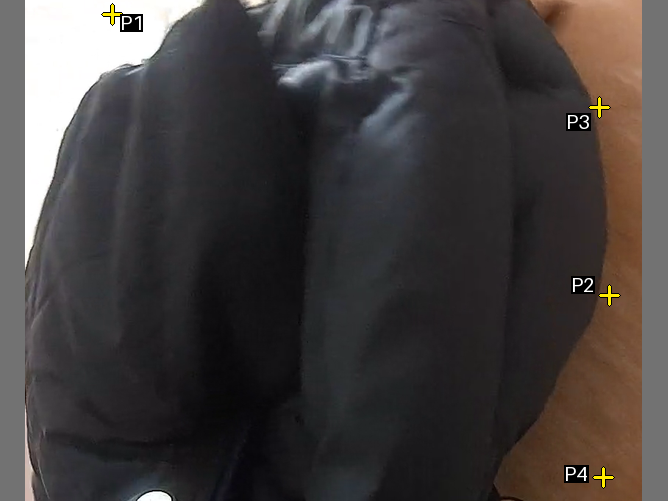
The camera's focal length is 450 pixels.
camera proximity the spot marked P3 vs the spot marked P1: the spot marked P3
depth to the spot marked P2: 11.8 centimeters
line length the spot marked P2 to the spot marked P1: 348.9 centimeters
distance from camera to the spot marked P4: 9.9 centimeters
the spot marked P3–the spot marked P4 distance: 12.2 centimeters
